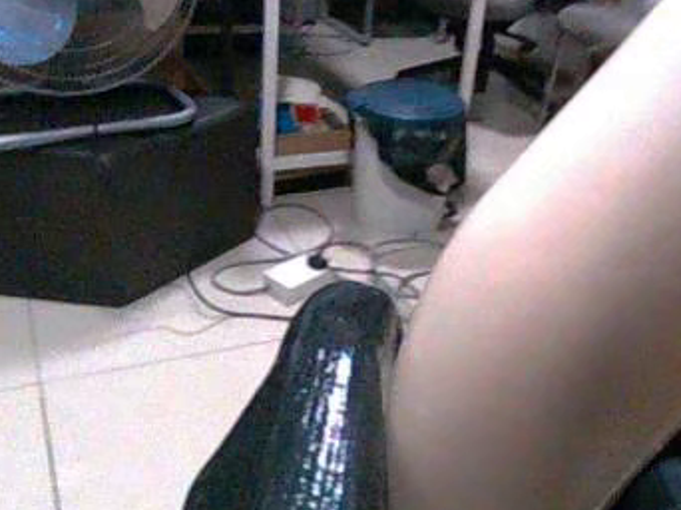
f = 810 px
Operator: From this vantage point, how far off is the point at (72, 64) (metres)? Roughly is fine.
Robot: 1.3 m
Operator: Can you tell if the point at (650, 473) is closer to the camera than the point at (164, 10)? Reply YES or NO.
Robot: YES
Operator: Between the point at (451, 351) and the point at (42, 391), which is nearer the lens?
Robot: The point at (451, 351)
Operator: Distance of the point at (164, 10) relative to the point at (389, 419) (metres)? Roughly is fine.
Robot: 1.3 m
Operator: Report the point-to-point distance between the point at (72, 64) and the point at (451, 351). Report lengths in metres. Roughly is fine.
Robot: 1.3 m
Operator: The point at (190, 10) is how far from the camera (metres)? Roughly is fine.
Robot: 1.3 m
Operator: Please compute the straight-line distance between the point at (190, 10) and the point at (650, 473). Report lengths in metres. Roughly is fine.
Robot: 1.3 m
